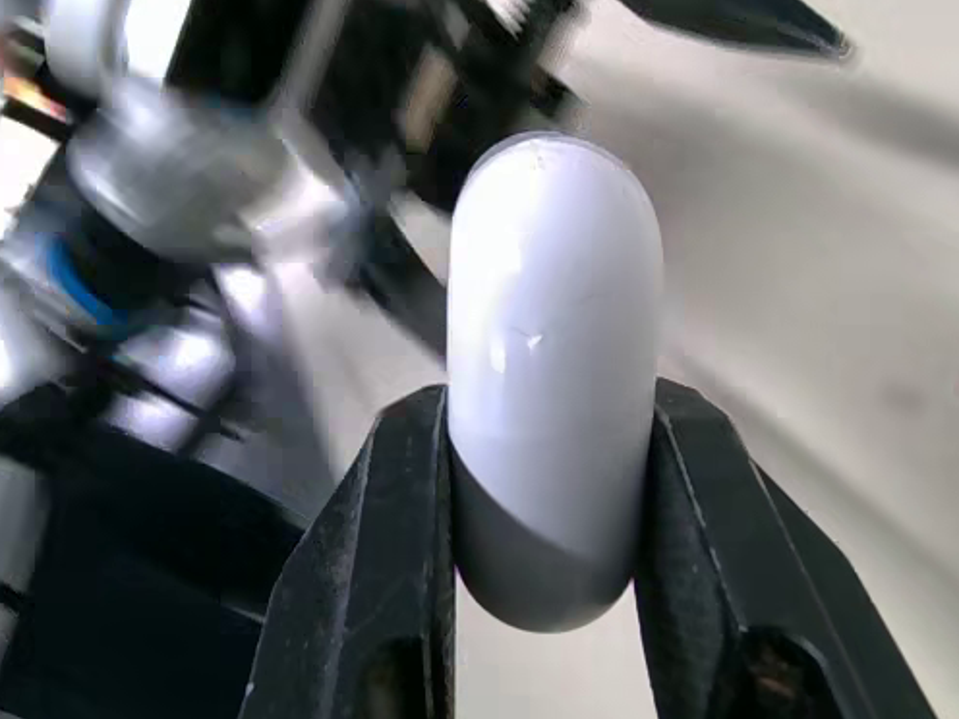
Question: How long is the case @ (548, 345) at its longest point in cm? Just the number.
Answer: 4.9

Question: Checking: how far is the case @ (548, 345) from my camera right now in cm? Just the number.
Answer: 6.8

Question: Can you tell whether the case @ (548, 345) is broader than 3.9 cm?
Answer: no

